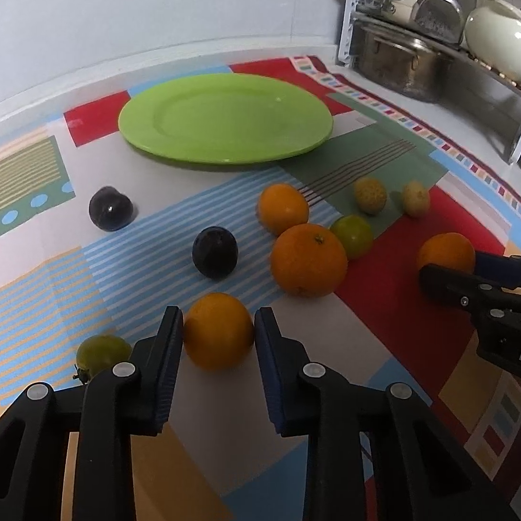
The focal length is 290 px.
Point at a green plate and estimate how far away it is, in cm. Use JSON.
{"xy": [174, 147], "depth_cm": 23.0}
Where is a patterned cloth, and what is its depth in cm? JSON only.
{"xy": [389, 299], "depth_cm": 15.2}
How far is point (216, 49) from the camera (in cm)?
36.4
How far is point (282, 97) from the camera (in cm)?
30.9
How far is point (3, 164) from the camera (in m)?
0.255
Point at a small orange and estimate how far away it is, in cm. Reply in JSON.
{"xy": [218, 330], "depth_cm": 10.9}
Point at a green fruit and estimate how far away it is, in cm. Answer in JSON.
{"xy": [103, 352], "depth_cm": 11.4}
